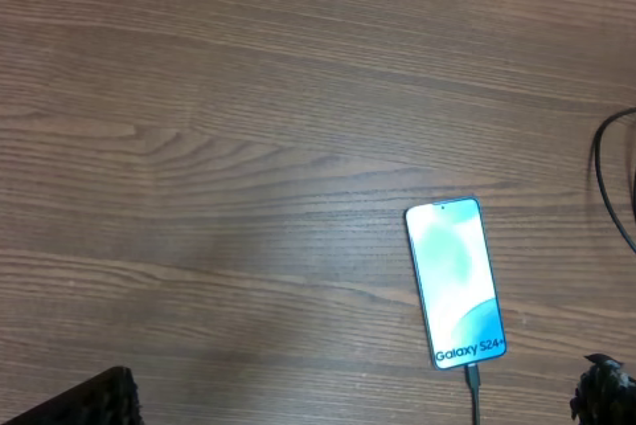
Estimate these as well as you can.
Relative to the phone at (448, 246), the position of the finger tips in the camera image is lower.
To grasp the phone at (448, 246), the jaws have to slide right.
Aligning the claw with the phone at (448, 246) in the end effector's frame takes 3.9 inches to the right and 4.6 inches down.
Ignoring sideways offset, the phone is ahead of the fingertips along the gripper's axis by 11.7 inches.
